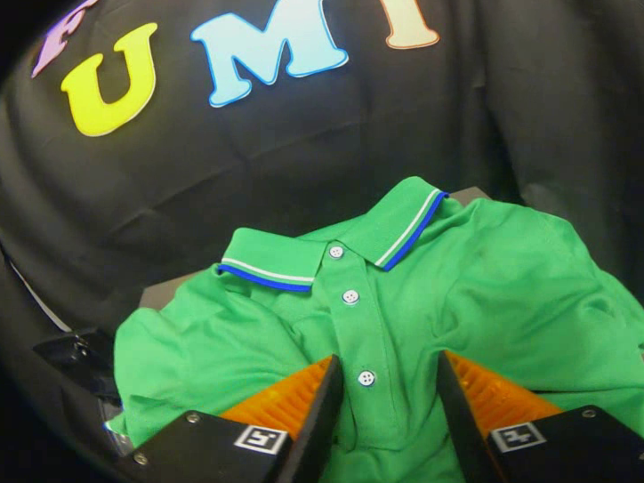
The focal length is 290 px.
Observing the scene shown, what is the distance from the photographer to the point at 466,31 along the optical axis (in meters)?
0.534

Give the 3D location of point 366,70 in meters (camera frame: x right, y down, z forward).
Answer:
(0.079, -0.487, 0.603)

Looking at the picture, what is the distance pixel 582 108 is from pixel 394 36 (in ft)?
1.691

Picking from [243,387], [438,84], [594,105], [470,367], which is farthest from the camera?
[438,84]

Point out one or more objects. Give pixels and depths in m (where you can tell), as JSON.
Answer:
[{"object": "buttoned placket", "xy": [364, 354], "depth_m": 0.132}, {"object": "green polo shirt", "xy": [495, 301]}]

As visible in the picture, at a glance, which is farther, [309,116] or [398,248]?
[309,116]

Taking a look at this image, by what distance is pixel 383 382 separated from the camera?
0.391 feet

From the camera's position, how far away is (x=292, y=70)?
1.916ft

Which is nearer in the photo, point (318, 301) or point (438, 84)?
point (318, 301)

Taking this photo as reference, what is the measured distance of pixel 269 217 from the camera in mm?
764

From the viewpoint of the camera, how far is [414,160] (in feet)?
2.461

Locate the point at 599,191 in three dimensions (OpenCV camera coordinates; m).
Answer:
(0.652, -0.146, 0.454)

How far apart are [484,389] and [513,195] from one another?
0.918 m

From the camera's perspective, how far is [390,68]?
1.984 feet

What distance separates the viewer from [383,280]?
0.555 feet

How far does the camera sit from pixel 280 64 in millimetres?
572

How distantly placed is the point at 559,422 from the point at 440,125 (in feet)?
2.727

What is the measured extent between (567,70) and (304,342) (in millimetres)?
799
